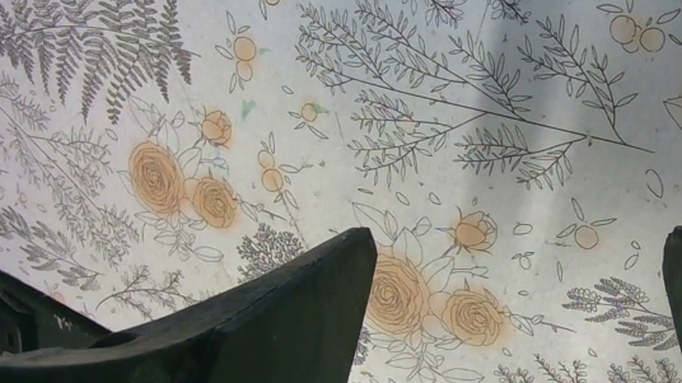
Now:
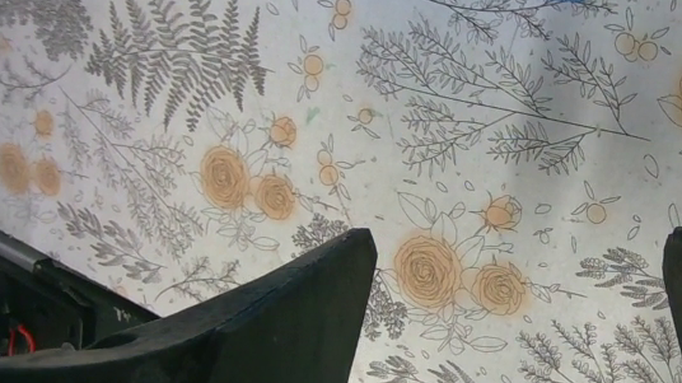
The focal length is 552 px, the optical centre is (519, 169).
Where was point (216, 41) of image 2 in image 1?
[130, 17]
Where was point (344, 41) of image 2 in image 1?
[278, 20]
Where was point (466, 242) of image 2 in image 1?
[433, 263]
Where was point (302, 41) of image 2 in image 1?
[229, 19]
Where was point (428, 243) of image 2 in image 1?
[389, 262]
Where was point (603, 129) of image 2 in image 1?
[595, 136]
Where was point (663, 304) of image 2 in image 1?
[666, 343]
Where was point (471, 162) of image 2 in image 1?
[436, 170]
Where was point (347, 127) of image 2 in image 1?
[290, 125]
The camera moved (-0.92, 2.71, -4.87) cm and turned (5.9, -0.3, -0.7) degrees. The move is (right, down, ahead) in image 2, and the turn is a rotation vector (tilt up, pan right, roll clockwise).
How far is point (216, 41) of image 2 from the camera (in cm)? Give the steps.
In image 1: (130, 17)
Lens distortion: small
With the camera's turn undone = (130, 17) rotated by (-5.9, 0.3, 0.7) degrees = (145, 73)
Parallax in x = 145 − 216 = -71 px
Pixels from centre = 145 − 519 = -374 px
Depth = (focal length × move right − pixels from centre × move ahead) / parallax = (552 × (-0.92) − (-374) × (-4.87)) / (-71) = (-507.84 − 1821.38) / (-71) = -2329.22 / (-71) = 32.8 cm
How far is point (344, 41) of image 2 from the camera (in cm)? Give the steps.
In image 1: (278, 20)
Lens distortion: small
With the camera's turn undone = (278, 20) rotated by (-5.9, 0.3, 0.7) degrees = (288, 77)
Parallax in x = 288 − 344 = -56 px
Pixels from centre = 288 − 519 = -231 px
Depth = (focal length × move right − pixels from centre × move ahead) / parallax = (552 × (-0.92) − (-231) × (-4.87)) / (-56) = (-507.84 − 1124.97) / (-56) = -1632.81 / (-56) = 29.2 cm
